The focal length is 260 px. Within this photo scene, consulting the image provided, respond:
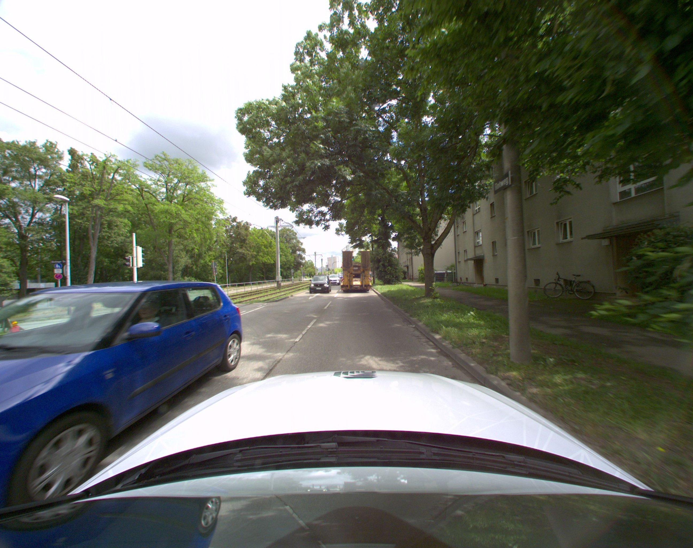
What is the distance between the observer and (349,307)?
39.3 ft

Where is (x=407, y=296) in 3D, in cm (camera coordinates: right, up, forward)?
(287, -123, 1317)

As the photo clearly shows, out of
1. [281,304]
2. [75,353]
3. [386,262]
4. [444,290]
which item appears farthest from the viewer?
[386,262]

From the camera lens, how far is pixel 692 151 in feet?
5.55

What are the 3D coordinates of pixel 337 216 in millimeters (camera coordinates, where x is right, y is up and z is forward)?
(-819, 3207, 14978)

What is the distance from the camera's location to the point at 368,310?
1095 cm

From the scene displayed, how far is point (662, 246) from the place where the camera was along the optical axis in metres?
1.78

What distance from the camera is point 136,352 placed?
7.91ft

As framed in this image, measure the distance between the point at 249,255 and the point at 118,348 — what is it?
146 feet

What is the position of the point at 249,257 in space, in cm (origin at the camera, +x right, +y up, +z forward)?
(-1778, 256, 4520)

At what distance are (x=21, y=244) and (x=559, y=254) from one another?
134 feet

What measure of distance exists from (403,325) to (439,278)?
2494 centimetres

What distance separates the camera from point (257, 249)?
5171 centimetres

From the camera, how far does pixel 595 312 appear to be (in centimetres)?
225

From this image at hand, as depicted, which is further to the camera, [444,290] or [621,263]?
[444,290]

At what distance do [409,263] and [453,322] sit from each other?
35.8 metres

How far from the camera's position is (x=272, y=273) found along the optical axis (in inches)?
2655

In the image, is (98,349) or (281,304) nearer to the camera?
(98,349)

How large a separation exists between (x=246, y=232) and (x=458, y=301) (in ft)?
161

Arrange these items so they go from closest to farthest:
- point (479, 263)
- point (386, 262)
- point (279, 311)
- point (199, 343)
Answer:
point (199, 343) < point (279, 311) < point (479, 263) < point (386, 262)

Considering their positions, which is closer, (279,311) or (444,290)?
(279,311)

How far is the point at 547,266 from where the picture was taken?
12982 mm

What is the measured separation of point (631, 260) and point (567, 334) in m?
4.05
